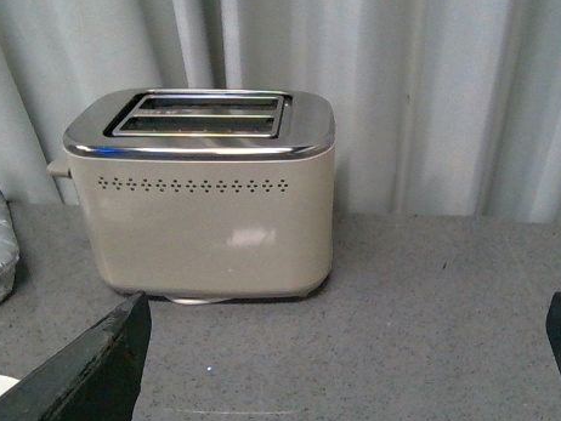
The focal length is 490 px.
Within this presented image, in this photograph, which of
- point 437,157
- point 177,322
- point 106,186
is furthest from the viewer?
point 437,157

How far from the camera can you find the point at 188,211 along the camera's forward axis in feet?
1.448

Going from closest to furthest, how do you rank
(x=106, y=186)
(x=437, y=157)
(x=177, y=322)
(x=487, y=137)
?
(x=106, y=186) < (x=177, y=322) < (x=487, y=137) < (x=437, y=157)

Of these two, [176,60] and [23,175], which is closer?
[176,60]

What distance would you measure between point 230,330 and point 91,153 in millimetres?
211

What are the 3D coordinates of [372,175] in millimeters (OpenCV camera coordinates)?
(123, -48, 647)

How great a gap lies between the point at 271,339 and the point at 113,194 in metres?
0.200

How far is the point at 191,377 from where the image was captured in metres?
0.433

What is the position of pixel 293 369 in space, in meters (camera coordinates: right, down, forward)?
(0.012, 0.143, 0.438)

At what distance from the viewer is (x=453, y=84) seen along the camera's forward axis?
56.9 cm

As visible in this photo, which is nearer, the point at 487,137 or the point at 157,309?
the point at 157,309

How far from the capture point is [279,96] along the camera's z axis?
0.512 m

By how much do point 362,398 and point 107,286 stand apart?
30.1 centimetres

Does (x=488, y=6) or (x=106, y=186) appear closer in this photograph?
(x=106, y=186)

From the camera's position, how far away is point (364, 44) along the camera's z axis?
0.546m

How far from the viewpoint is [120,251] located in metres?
0.479

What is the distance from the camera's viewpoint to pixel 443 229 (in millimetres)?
618

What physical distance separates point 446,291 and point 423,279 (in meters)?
0.029

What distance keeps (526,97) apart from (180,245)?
459 millimetres

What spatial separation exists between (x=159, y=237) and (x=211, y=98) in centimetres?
15.7

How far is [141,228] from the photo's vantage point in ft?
1.505

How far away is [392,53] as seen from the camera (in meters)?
0.575

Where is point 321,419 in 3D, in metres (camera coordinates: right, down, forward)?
(0.033, 0.169, 0.394)
